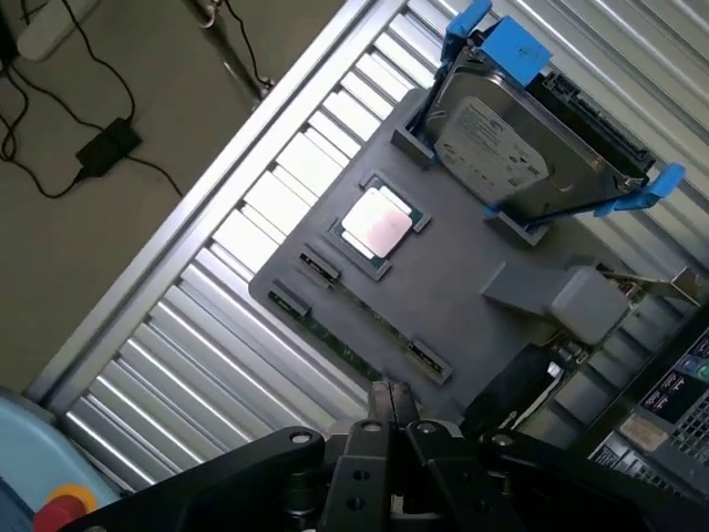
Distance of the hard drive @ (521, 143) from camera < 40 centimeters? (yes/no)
Yes.
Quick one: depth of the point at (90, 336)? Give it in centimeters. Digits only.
35.0
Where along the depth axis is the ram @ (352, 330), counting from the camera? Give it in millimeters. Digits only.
340
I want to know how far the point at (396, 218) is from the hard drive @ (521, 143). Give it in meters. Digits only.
0.120
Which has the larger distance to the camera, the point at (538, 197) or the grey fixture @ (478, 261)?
grey fixture @ (478, 261)
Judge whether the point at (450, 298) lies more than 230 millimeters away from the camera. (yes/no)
Yes.
